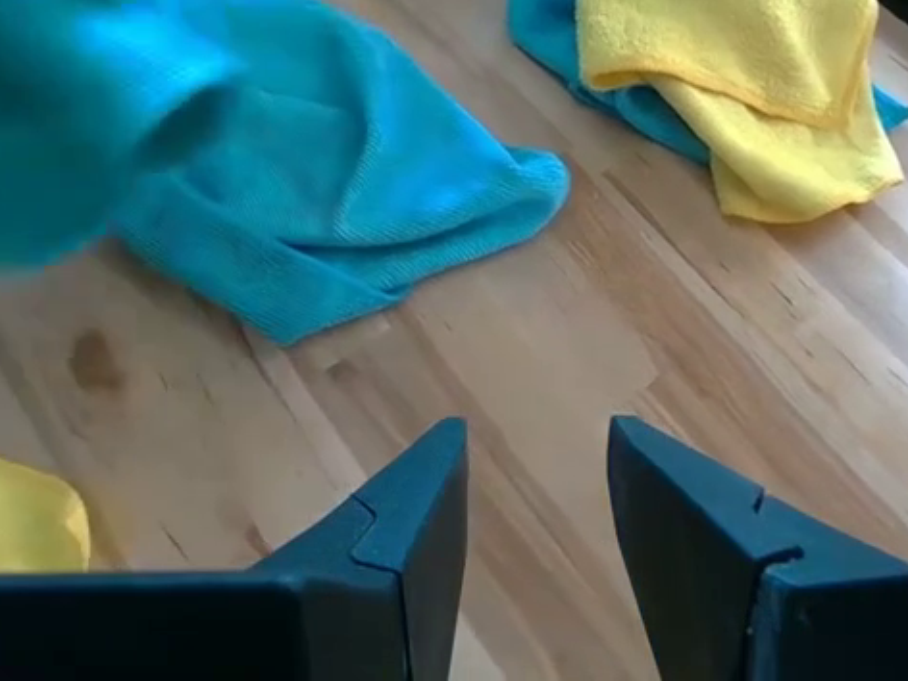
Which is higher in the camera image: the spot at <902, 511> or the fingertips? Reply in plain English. In the camera image, the fingertips appear higher than the spot at <902, 511>.
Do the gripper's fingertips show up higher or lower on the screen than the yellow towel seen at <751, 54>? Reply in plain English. The gripper's fingertips are lower in the picture.
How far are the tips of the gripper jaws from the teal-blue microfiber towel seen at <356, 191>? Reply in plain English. From the fingertips, the distance to the teal-blue microfiber towel seen at <356, 191> comes to 7.5 in.
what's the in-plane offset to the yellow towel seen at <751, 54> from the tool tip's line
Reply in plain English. In the plane normal to the approach direction, the tool must move to align with the yellow towel seen at <751, 54> by 4.5 in right and 3.0 in up.
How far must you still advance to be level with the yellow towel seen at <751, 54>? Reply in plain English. Projected onto the approach axis, the distance from the fingertips to the yellow towel seen at <751, 54> comes to 8.9 in.
